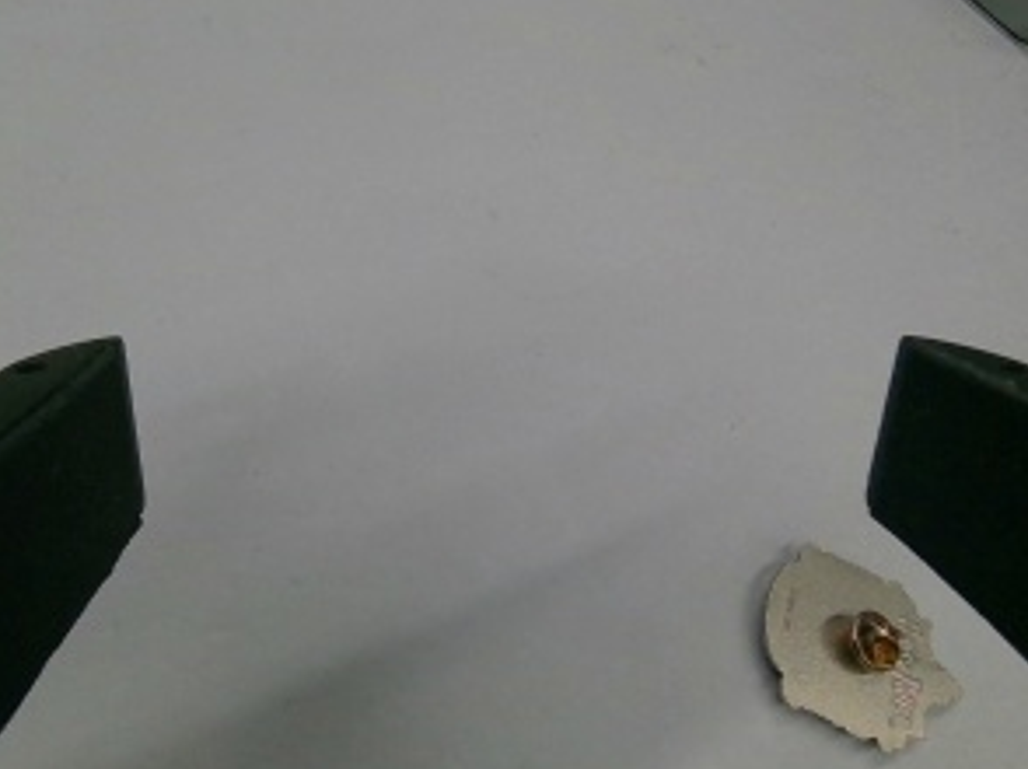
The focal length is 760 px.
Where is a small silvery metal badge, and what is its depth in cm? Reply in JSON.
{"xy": [865, 676], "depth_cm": 14.6}
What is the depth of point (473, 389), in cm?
16.6
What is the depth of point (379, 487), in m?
0.15
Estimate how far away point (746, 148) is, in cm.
23.0
